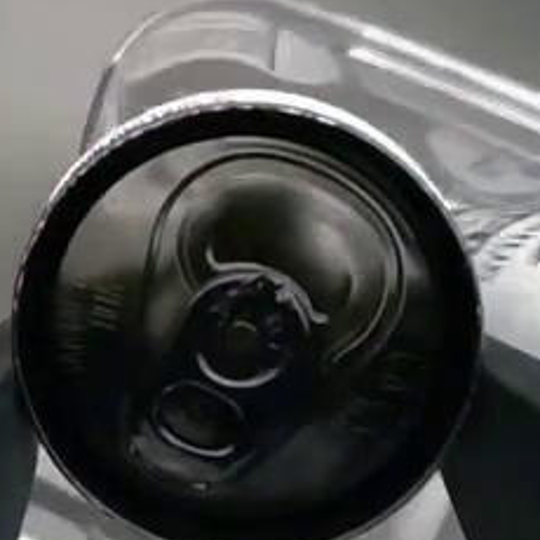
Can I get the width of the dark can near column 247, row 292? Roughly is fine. roughly 0.06 meters
